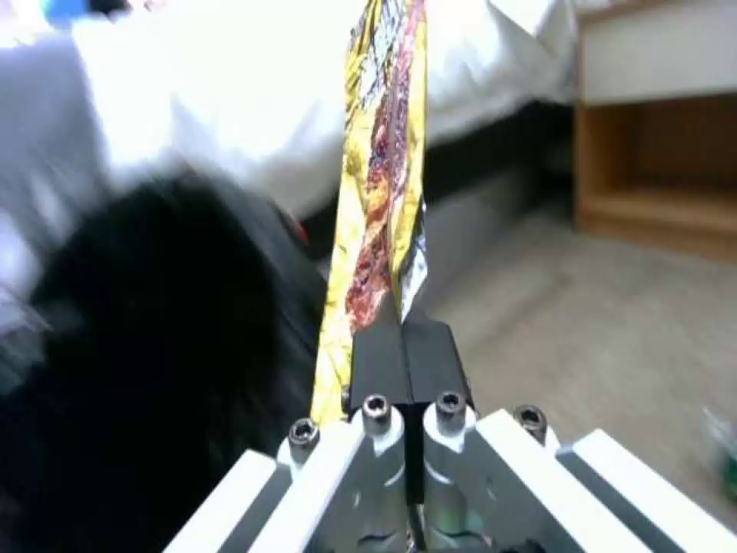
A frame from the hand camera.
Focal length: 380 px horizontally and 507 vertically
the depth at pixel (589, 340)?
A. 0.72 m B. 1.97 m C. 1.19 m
A
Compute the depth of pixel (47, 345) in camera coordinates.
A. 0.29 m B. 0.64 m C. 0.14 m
A
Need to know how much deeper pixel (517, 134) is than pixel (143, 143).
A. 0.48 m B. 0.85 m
A
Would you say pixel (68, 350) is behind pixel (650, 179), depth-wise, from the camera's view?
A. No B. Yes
A
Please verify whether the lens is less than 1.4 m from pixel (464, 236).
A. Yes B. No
A
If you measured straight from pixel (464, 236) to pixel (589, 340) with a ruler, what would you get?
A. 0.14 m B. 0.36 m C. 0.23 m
B
